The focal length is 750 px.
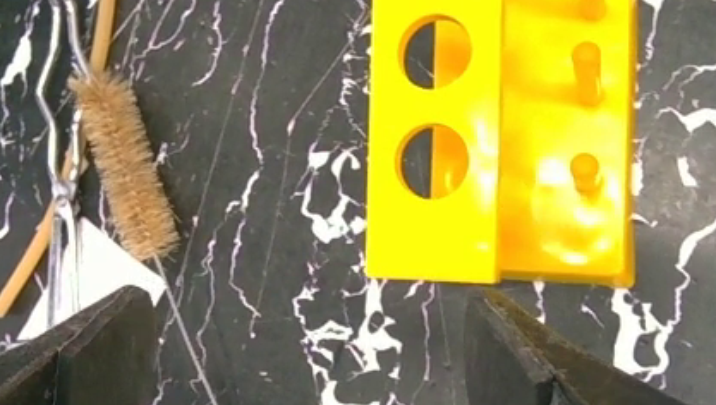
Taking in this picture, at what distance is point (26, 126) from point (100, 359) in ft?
0.978

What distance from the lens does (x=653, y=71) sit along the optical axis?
283 millimetres

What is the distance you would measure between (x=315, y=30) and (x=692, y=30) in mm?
151

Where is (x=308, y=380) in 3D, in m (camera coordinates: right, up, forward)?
(-0.022, -0.077, 0.322)

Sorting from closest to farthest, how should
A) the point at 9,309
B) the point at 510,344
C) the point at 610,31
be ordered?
the point at 510,344, the point at 610,31, the point at 9,309

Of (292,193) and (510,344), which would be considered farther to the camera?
(292,193)

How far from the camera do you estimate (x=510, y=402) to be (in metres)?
0.107

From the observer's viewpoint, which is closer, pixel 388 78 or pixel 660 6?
pixel 388 78

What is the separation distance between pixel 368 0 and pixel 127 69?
12.3 cm

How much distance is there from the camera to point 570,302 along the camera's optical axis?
0.289m

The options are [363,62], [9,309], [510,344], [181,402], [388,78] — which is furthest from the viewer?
[9,309]

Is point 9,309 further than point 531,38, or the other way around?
point 9,309

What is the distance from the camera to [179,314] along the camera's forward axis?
343 millimetres

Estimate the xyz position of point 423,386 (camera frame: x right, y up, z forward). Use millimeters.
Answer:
(27, -76, 306)

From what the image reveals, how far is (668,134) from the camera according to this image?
28.0cm

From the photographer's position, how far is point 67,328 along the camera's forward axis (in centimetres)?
11.3

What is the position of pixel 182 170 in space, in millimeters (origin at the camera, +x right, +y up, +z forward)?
(-82, 15, 346)

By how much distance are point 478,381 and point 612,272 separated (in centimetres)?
15.7

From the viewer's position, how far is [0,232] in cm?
37.8

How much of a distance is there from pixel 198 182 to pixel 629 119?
187mm

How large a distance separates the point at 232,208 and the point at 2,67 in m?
0.154

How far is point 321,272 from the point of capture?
0.322m

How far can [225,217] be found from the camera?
1.107ft
